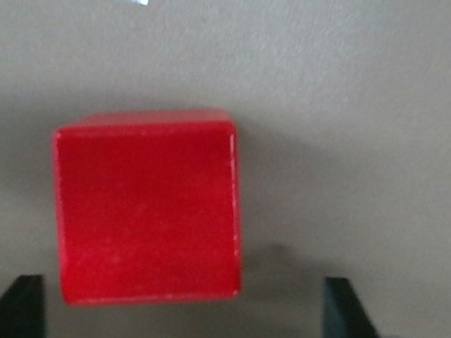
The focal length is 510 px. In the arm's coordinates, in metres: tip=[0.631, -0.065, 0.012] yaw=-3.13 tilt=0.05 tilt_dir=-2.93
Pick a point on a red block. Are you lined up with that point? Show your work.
Red block: at (147, 180)
Spot straight below the gripper: (185, 263)
Offset right in the image ≈ -0.007 m
Offset up in the image ≈ 0.045 m
Image right, in the arm's axes = (cos(yaw), sin(yaw)) = (cos(-3.13), sin(-3.13)) = (-1.000, -0.012)
Image up, in the arm's axes = (-sin(yaw), cos(yaw)) = (0.012, -1.000)
Move = offset right · image right + offset up · image up = -0.007 · (-1.000, -0.012) + 0.045 · (0.012, -1.000) = (0.008, -0.045) m
New position = tip + move = (0.631, -0.065) + (0.008, -0.045) = (0.639, -0.110) m
Distance to move = √(0.008² + (-0.045)²) = 0.046 m
Lined up (within 0.02 m)? 0.046 ≥ 0.02, so no
